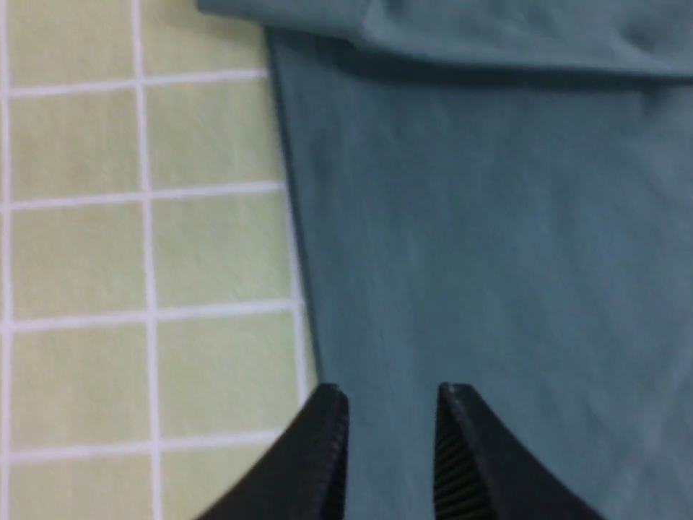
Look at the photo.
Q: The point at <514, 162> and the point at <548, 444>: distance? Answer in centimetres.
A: 9.2 centimetres
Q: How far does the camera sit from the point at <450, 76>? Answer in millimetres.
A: 224 millimetres
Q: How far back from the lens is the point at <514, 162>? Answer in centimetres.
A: 21.7 centimetres
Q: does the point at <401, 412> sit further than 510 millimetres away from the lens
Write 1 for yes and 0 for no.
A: 0
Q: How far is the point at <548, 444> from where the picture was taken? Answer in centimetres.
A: 20.0 centimetres
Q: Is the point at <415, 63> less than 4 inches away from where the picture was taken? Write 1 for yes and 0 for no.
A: 0
